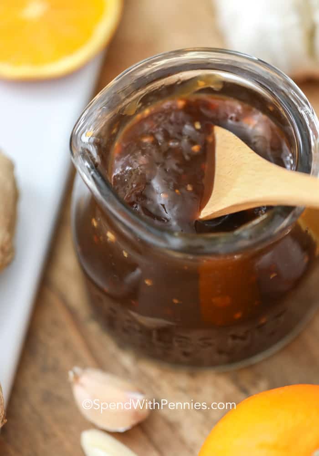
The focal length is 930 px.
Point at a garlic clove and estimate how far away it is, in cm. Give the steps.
Location: (108, 400)
Edge pixels: (69, 376), (142, 420)
Apparent size = sqrt((142 - 69)^2 + (420 - 376)^2) = 85 px
Real size ≈ 2.8 cm
Depth = focal length * real size / apparent size = 930 * 2.8 / 85 = 30.6 cm
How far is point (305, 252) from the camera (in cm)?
28.1
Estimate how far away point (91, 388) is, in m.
0.306
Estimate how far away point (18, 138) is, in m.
0.347
